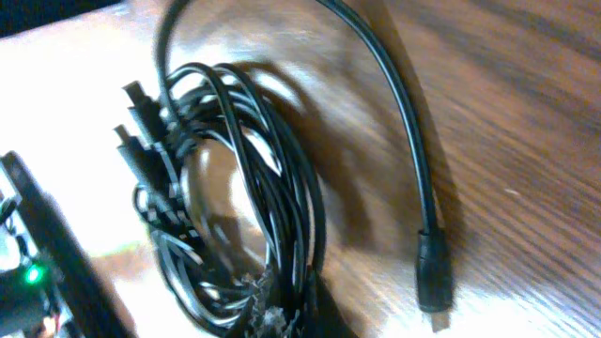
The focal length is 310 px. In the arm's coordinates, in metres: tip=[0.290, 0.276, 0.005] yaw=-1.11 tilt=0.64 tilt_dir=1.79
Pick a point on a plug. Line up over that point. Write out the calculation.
Plug: at (433, 266)
Where the gripper would land: (321, 259)
Offset right in the image ≈ 0.036 m
Offset up in the image ≈ 0.014 m (measured parallel to the ground, though from here the point appears below the landing spot)
Image right, in the arm's axes = (cos(yaw), sin(yaw)) = (cos(-1.11), sin(-1.11)) = (0.445, -0.896)
Image up, in the arm's axes = (-sin(yaw), cos(yaw)) = (0.896, 0.445)
Move = offset right × image right + offset up × image up = 0.036 × (0.445, -0.896) + 0.014 × (0.896, 0.445) = (0.029, -0.026) m
New position = tip + move = (0.290, 0.276) + (0.029, -0.026) = (0.319, 0.250) m
Distance to move = √(0.029² + (-0.026)²) = 0.039 m
Lined up before moving (within 0.02 m)? 0.039 ≥ 0.02, so no
